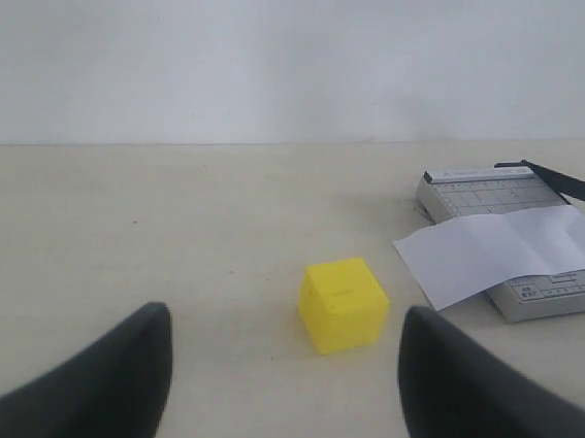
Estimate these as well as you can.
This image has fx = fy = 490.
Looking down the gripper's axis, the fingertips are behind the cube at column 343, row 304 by 0.29 meters.
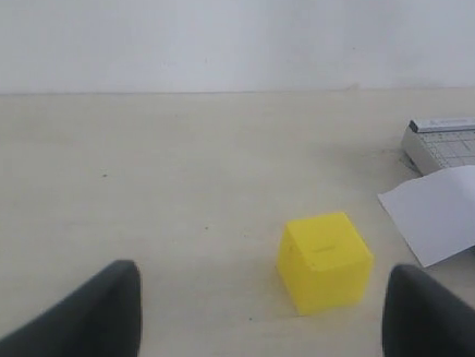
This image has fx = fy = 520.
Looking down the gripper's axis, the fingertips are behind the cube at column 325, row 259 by 0.29 meters.
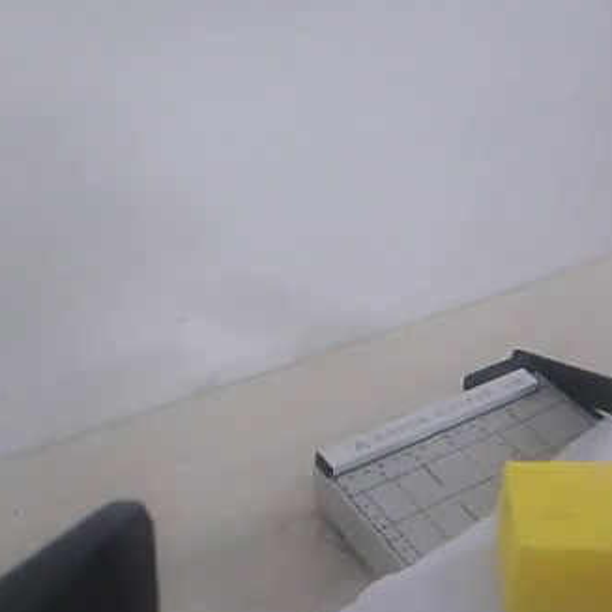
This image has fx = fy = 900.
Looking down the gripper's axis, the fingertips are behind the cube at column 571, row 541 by 0.27 meters.
